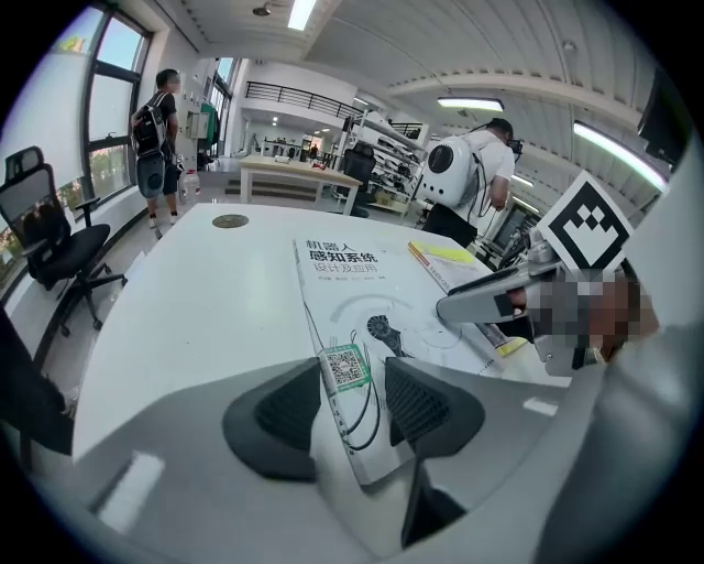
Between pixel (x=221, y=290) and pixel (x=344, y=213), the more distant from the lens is pixel (x=344, y=213).
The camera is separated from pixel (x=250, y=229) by 221 millimeters.
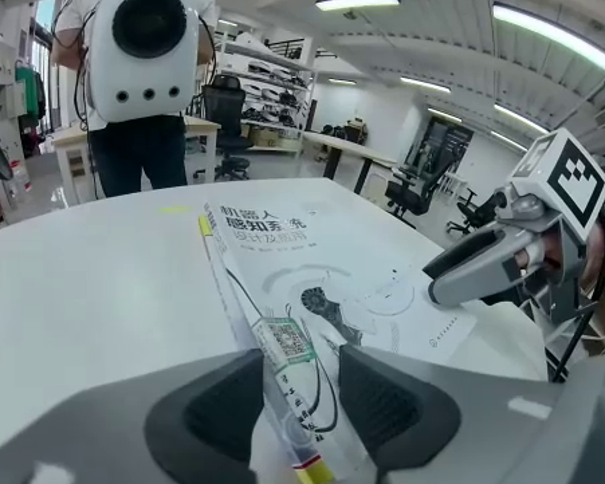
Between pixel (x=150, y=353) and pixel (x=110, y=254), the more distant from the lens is pixel (x=110, y=254).
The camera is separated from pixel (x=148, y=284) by 139 millimeters.
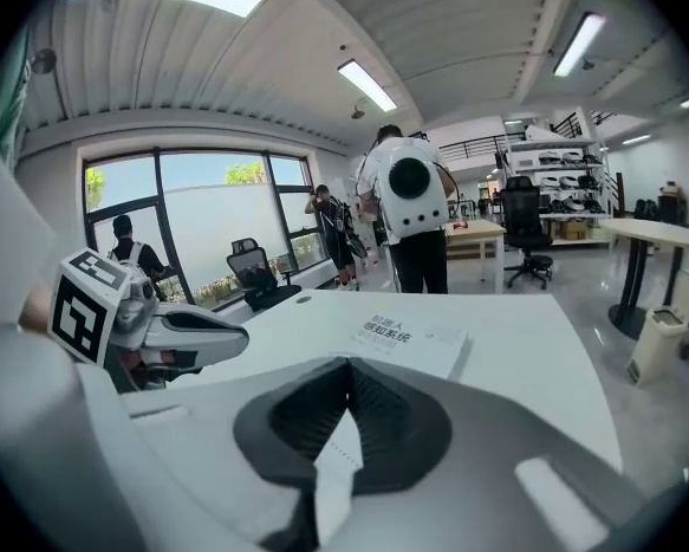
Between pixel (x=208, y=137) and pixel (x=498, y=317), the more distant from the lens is pixel (x=208, y=137).
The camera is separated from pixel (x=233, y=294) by 2100 millimeters.
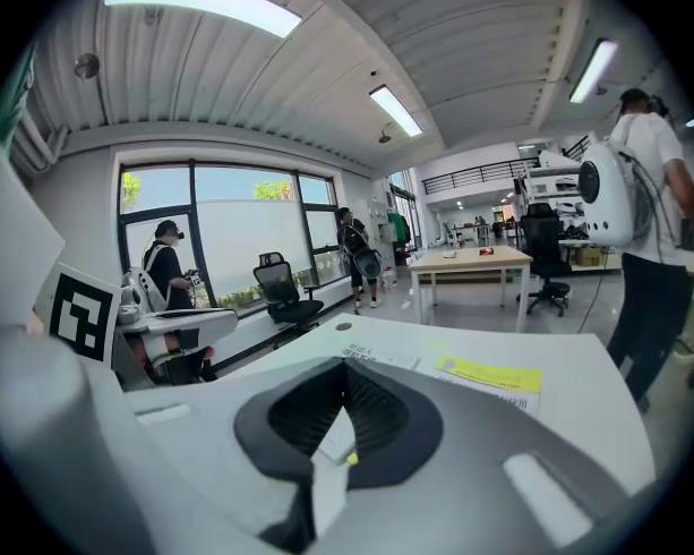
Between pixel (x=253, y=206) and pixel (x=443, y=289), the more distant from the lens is pixel (x=443, y=289).
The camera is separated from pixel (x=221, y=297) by 1822 millimeters.
